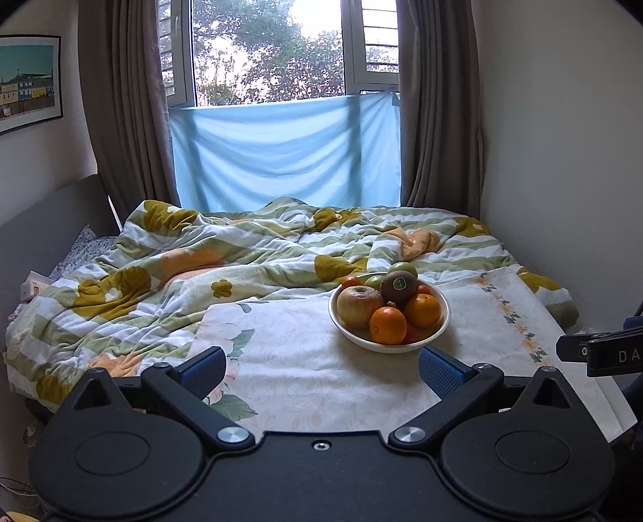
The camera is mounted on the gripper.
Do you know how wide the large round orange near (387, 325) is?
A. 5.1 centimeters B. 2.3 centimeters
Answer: A
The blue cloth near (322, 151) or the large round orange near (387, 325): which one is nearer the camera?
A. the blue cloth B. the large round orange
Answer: B
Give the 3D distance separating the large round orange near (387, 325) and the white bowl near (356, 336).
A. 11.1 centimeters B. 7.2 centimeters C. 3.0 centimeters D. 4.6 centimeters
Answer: D
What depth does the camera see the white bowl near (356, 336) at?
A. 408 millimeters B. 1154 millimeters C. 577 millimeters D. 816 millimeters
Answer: A
